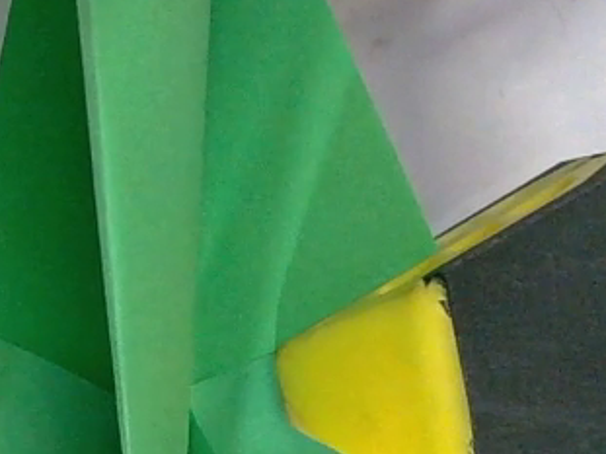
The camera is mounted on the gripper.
From this vantage point, how far off is the spot at (363, 166), in m? Just the number. 0.131
Depth estimate for the spot at (287, 6), please. Measure in m. Just the number. 0.133
Estimate how far from the lens the spot at (517, 178) is. Measure in m. Just the number. 0.216
Depth comparison between the spot at (523, 285) and the spot at (558, 129): which is farther? spot at (558, 129)
Order the spot at (443, 121) and the spot at (341, 365) by distance to the camera: which is closest? spot at (341, 365)
Kindly provide the distance between the spot at (517, 178) and the spot at (523, 285). Measure in m. Just the number. 0.117
What's the length of the vector from the spot at (443, 121) to the spot at (558, 129), in m? Just the number. 0.052
I'm wondering how far the spot at (363, 166) is from the spot at (341, 365). Measure in m. Just the number. 0.034
